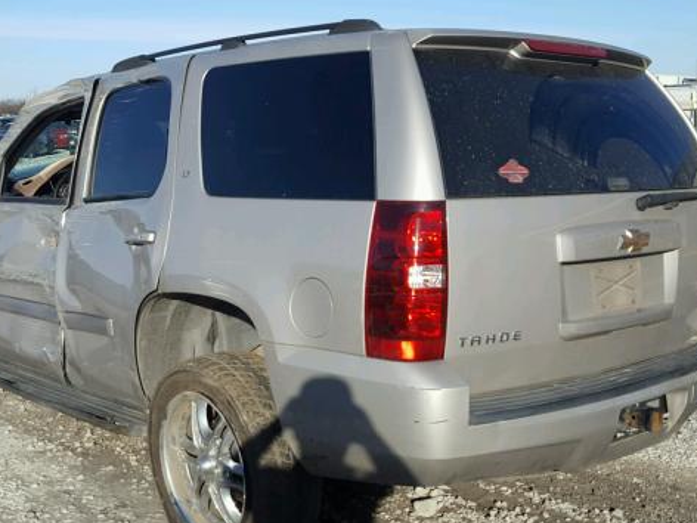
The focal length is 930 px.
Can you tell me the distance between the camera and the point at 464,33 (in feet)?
10.8

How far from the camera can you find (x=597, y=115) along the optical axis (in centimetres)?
363

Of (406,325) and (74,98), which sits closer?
(406,325)

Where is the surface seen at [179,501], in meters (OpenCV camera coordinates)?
(-0.70, 1.00, 3.88)

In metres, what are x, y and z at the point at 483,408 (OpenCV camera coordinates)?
(0.44, 0.48, 3.10)

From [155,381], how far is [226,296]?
853 mm

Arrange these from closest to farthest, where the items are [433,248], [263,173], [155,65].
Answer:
[433,248]
[263,173]
[155,65]

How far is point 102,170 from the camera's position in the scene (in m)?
4.38

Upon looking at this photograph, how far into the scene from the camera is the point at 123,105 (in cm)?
438

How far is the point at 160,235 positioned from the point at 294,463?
3.60ft

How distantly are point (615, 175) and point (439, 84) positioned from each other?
0.82 meters

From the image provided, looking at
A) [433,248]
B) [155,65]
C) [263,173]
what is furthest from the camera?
[155,65]

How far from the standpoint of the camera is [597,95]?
3.68 m

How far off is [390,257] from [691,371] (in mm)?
1462

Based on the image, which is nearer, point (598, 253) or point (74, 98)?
point (598, 253)

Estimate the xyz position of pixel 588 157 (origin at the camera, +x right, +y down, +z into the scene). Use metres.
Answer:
(0.89, -0.39, 3.48)

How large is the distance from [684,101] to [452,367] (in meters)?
9.95

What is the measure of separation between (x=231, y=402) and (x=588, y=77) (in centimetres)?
187

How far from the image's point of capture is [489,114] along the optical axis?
10.7 feet

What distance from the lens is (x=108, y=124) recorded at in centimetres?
444

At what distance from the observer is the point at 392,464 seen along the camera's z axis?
3.10 meters

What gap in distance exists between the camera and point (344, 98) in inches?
130

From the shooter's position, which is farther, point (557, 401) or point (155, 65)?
point (155, 65)
